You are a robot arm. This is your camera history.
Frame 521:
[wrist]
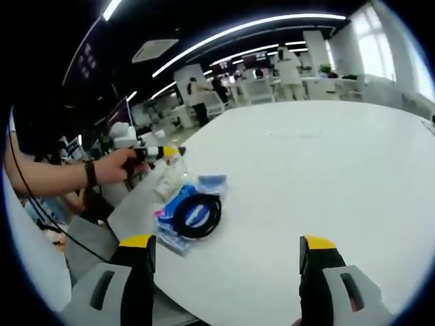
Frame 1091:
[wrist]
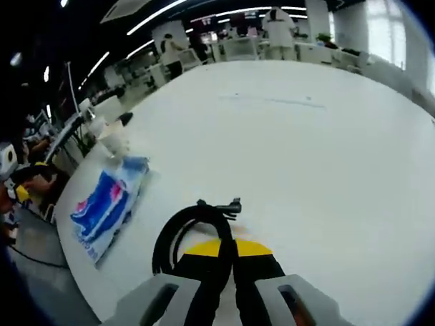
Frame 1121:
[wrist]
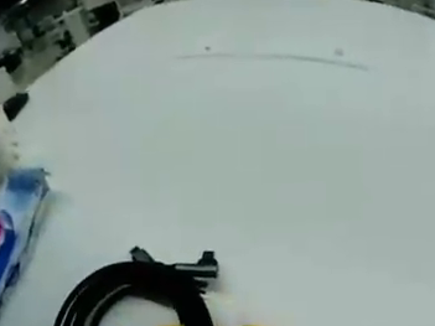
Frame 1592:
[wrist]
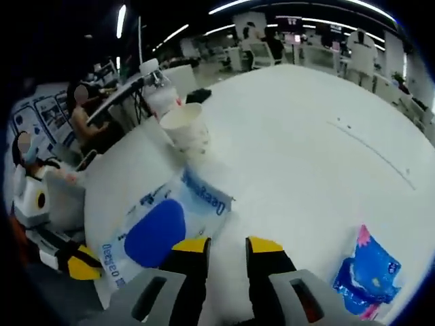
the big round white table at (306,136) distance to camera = 23.1 cm
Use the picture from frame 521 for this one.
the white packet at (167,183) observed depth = 43.3 cm
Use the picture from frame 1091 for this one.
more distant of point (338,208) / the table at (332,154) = the table at (332,154)
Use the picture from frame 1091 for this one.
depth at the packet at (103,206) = 20.6 cm
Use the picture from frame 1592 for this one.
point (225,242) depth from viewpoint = 14.9 cm
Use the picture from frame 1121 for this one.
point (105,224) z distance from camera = 18.9 cm
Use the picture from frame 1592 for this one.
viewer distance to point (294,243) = 13.0 cm
